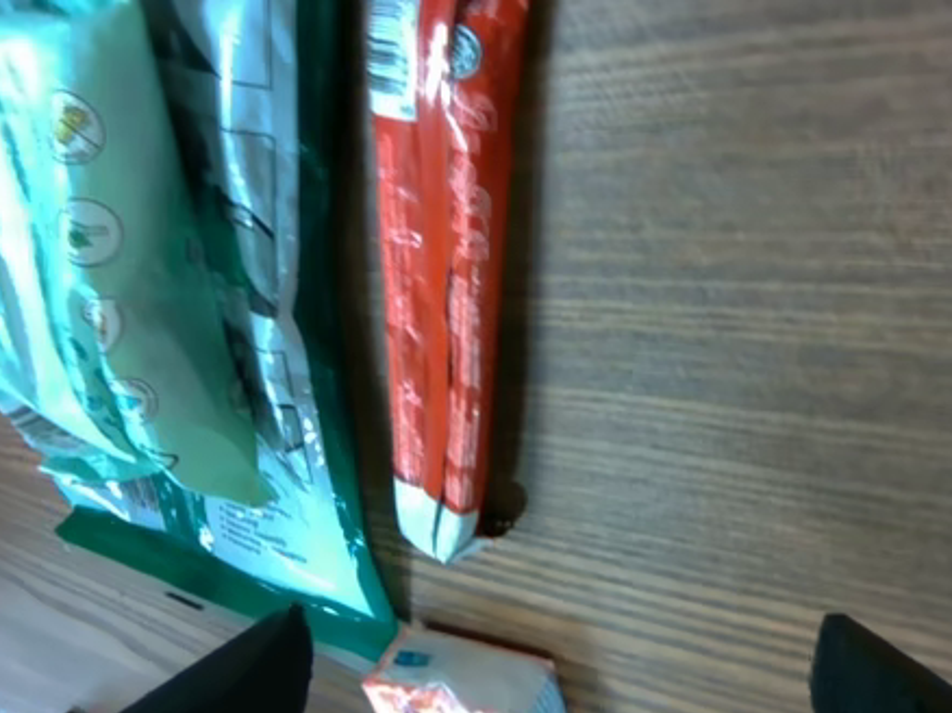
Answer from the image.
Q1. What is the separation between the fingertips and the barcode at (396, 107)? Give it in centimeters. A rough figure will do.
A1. 10 centimeters

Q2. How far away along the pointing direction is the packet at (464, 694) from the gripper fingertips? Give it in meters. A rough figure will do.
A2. 0.06 meters

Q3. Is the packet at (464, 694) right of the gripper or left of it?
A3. left

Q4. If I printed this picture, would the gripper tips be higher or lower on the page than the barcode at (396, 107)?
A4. lower

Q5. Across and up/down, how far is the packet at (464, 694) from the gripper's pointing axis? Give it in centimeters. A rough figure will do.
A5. left by 3 centimeters and down by 8 centimeters

